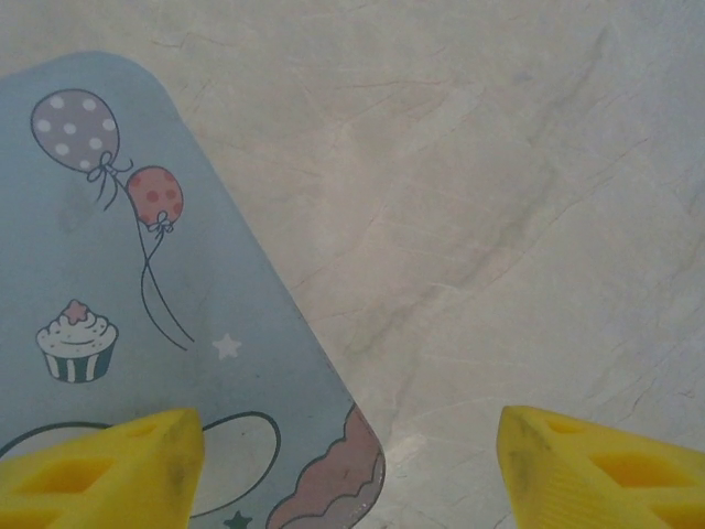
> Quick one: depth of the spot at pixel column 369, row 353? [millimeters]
About 196 millimeters
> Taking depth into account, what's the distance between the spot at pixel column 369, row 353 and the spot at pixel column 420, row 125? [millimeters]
About 111 millimeters
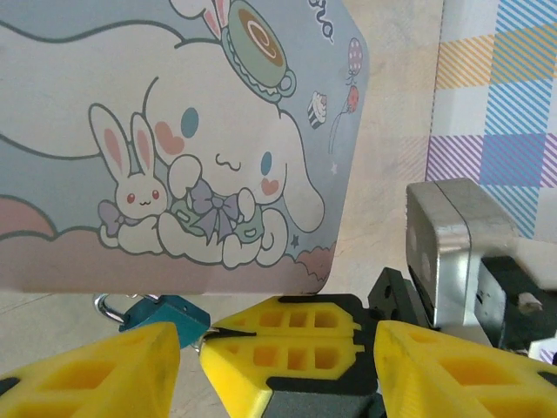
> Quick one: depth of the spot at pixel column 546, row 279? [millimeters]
About 89 millimeters
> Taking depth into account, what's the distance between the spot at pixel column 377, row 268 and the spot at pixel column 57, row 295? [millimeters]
About 378 millimeters
